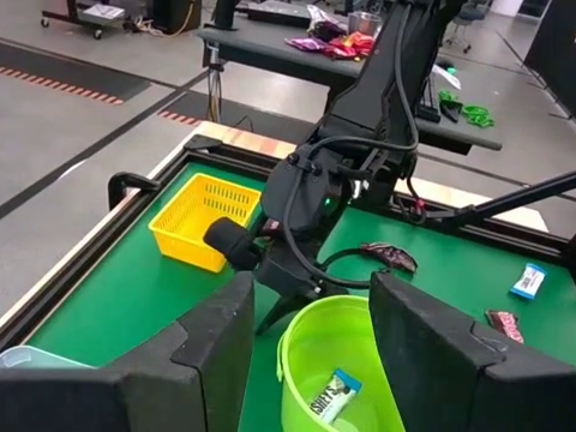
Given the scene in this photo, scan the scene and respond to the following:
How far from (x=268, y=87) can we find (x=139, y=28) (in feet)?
5.82

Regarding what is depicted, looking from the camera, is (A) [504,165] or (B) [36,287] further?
(A) [504,165]

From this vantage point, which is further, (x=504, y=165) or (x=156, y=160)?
(x=504, y=165)

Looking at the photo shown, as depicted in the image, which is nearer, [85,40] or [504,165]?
[504,165]

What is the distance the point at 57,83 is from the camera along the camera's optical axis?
2831mm

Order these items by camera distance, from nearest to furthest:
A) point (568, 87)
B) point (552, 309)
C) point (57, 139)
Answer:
point (552, 309), point (57, 139), point (568, 87)

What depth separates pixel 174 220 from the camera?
1.841ft

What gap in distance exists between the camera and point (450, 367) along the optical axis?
6.5 cm

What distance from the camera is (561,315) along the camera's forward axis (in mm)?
597

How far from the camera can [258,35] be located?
1009mm

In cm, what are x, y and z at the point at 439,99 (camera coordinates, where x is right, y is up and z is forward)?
(40.5, 31.2, 104.6)

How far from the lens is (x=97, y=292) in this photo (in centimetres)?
47.8

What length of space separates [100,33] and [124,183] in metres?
3.95

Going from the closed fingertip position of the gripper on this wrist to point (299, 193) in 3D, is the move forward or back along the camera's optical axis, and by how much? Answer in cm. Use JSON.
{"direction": "forward", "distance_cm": 24.7}

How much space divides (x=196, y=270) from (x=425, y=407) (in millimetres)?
487

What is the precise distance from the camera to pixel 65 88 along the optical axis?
2803 mm

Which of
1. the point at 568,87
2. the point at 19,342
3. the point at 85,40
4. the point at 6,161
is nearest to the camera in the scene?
the point at 19,342

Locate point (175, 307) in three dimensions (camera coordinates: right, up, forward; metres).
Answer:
(-0.141, -0.115, 0.482)

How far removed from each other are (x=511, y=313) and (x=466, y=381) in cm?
57.8

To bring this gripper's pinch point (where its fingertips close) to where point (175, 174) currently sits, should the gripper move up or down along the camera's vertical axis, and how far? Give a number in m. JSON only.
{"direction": "up", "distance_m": 0.095}

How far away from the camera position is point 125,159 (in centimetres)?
222.5

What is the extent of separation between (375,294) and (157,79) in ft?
11.36

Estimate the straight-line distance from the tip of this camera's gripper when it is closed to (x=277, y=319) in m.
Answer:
0.38

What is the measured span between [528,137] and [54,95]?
3962 millimetres

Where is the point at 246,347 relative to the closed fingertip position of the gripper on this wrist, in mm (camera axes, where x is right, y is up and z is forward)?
(-17, -11, -19)

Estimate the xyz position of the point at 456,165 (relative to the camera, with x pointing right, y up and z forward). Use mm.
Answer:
(1254, 379, 2921)

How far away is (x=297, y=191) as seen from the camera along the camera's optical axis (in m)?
0.35
